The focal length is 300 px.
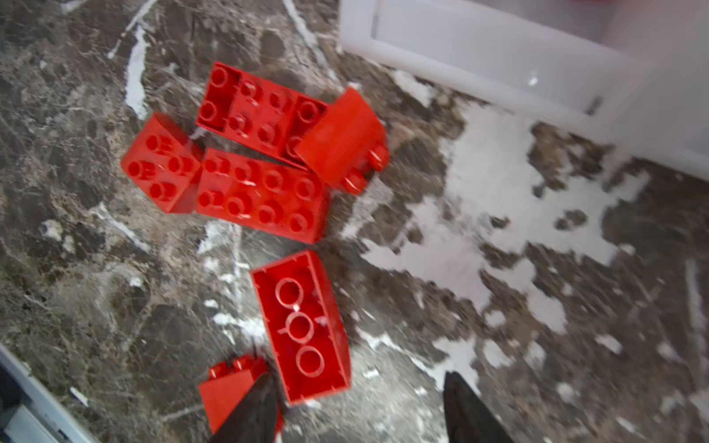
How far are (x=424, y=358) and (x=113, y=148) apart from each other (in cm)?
21.2

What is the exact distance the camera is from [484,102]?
5.89 inches

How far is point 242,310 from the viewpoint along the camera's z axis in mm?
170

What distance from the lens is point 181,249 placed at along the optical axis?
17.4cm

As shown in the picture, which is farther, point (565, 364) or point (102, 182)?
point (102, 182)

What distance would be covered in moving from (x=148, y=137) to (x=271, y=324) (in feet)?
0.354

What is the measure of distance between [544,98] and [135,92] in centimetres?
21.3

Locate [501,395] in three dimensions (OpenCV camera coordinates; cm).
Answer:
(7.5, 8.3, 15.3)

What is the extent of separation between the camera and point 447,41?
11.5cm

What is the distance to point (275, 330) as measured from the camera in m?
0.145

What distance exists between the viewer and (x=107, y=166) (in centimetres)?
17.9

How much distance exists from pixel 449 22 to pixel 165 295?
195 mm

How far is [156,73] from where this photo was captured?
0.173m

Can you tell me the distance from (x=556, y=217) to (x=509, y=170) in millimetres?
31

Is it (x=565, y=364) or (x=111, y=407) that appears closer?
(x=565, y=364)

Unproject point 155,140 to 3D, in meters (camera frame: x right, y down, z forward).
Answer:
(-0.102, -0.039, 0.152)

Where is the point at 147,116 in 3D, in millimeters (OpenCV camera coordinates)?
(-122, -57, 175)

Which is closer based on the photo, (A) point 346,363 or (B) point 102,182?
(A) point 346,363

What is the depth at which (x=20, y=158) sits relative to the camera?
0.188 metres

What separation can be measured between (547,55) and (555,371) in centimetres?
13.6

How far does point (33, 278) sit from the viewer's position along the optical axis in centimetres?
18.9
